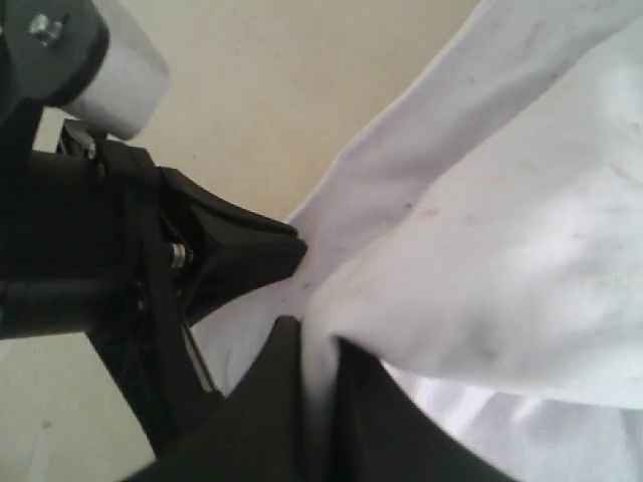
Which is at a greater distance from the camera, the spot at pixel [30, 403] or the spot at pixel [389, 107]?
spot at pixel [30, 403]
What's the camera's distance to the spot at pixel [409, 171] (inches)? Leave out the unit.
9.6
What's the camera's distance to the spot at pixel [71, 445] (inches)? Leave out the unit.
12.0
